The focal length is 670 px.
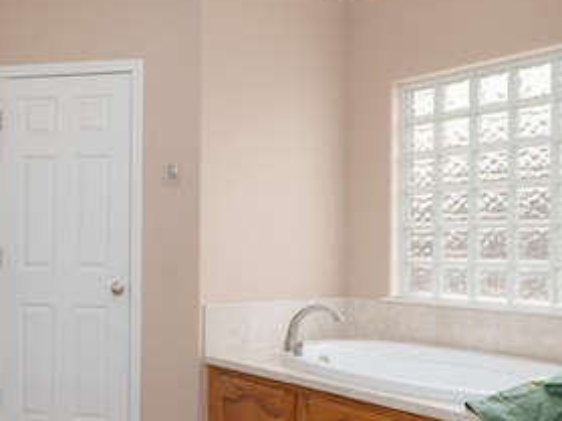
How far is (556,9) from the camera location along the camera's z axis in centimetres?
327

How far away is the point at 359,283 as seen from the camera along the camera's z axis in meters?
3.93

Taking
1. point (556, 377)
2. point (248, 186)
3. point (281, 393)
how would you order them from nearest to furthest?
point (556, 377) → point (281, 393) → point (248, 186)

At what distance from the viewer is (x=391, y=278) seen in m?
3.83

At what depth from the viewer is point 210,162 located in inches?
132

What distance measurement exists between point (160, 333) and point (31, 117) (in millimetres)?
1274

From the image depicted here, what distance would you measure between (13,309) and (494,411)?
224 cm

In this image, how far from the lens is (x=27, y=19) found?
3284 millimetres

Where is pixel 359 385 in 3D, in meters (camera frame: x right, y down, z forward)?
(0.29, 0.69, 2.70)

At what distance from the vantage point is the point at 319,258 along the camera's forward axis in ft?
12.7

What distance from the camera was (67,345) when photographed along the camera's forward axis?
10.6 ft

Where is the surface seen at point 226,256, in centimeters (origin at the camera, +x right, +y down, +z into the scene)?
(-28, 24, 340)

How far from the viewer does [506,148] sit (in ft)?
11.6

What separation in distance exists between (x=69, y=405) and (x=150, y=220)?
3.37 feet

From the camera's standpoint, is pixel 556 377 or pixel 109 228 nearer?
pixel 556 377

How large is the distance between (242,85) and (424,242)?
1.29 metres

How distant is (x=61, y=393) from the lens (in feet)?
10.6

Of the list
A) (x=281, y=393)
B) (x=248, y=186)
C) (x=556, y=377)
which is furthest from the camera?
(x=248, y=186)

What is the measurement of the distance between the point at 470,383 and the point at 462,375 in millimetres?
55

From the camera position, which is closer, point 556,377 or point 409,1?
point 556,377

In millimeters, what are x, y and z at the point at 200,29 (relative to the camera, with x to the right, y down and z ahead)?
(-407, -889, 3322)

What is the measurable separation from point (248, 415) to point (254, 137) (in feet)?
4.62

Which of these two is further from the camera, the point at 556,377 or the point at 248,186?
the point at 248,186
